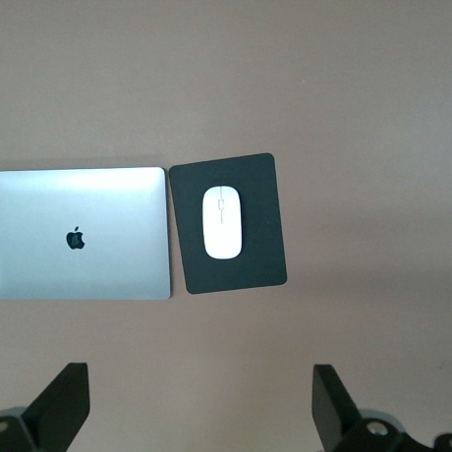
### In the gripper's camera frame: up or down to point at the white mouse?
up

